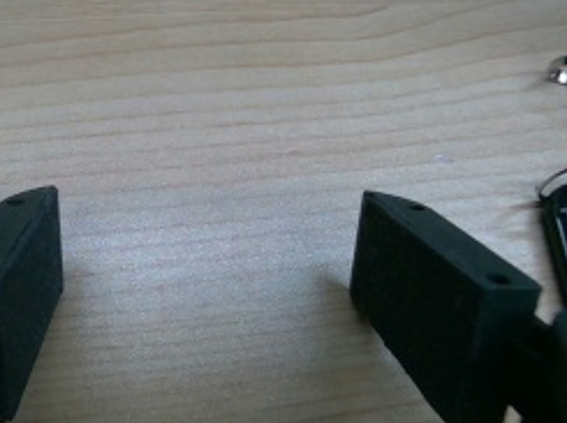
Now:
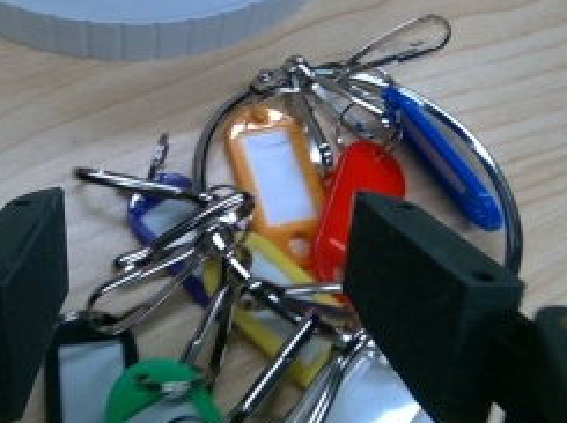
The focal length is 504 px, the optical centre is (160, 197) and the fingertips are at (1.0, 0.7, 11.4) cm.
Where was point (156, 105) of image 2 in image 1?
out of view
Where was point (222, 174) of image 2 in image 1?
out of view
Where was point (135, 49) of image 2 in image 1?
out of view
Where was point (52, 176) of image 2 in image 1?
[512, 70]
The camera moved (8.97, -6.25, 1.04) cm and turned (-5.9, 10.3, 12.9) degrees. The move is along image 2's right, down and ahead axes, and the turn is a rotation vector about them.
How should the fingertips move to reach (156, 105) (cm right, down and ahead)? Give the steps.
Match in image 1: out of view, so can't triangulate
Depth by eye ≈ 15.0 cm
Right of the camera = (x − centre x) × depth ÷ focal length = (156 − 160) × 15.0 ÷ 504 = -0.1 cm
Down from the camera = (y − centre y) × depth ÷ focal length = (105 − 197) × 15.0 ÷ 504 = -2.7 cm
From the fingertips = (right, down, depth) − fingertips = (-0.1, -2.7, 15.0) − (1.0, 0.7, 11.4) = (-1.1, -3.4, 3.6) cm
Would the fingertips close on that exact spot? no
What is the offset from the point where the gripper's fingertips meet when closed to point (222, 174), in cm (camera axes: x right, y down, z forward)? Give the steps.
Match in image 1: out of view, so can't triangulate
Depth by eye ≈ 14.2 cm
Right of the camera = (x − centre x) × depth ÷ focal length = (222 − 160) × 14.2 ÷ 504 = 1.7 cm
Down from the camera = (y − centre y) × depth ÷ focal length = (174 − 197) × 14.2 ÷ 504 = -0.6 cm
From the fingertips = (right, down, depth) − fingertips = (1.7, -0.6, 14.2) − (1.0, 0.7, 11.4) = (0.7, -1.3, 2.8) cm
Would the fingertips close on that exact spot? no
